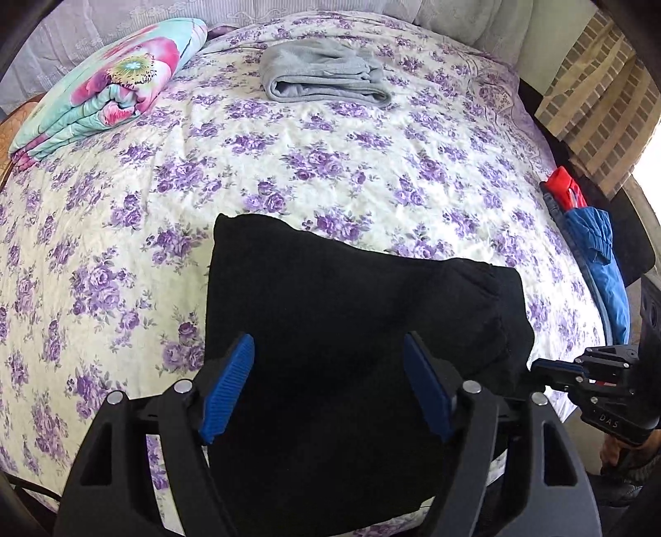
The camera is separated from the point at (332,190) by 26 centimeters.
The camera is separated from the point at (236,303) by 16 centimeters.
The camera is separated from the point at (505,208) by 32 centimeters.
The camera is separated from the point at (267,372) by 14 centimeters.
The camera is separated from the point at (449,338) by 16 centimeters.
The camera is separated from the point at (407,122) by 38 centimeters.
